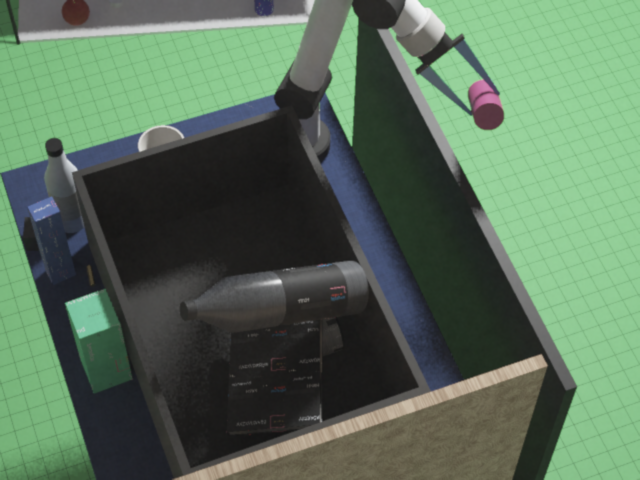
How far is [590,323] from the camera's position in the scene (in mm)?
3414

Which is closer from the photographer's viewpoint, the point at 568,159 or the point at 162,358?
the point at 162,358

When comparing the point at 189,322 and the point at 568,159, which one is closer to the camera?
the point at 189,322

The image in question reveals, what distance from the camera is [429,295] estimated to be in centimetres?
281.3

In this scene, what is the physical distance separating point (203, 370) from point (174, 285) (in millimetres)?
180

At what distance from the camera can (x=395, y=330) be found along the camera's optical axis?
7.390 ft

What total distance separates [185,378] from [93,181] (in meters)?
0.373

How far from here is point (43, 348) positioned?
3362mm

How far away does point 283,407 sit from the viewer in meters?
2.317

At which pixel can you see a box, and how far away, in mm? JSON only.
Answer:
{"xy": [99, 340], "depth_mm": 2297}

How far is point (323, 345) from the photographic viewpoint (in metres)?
2.419

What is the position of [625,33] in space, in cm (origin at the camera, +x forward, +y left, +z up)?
(391.1, -84.0, 56.8)

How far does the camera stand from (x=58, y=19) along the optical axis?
12.803ft

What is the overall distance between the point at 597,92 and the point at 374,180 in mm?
1084

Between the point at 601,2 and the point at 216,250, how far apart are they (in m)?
1.826

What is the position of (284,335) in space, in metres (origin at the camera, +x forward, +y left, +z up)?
(2.387, 0.060, -0.160)

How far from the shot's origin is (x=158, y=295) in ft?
8.313

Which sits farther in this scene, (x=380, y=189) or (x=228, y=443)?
(x=380, y=189)
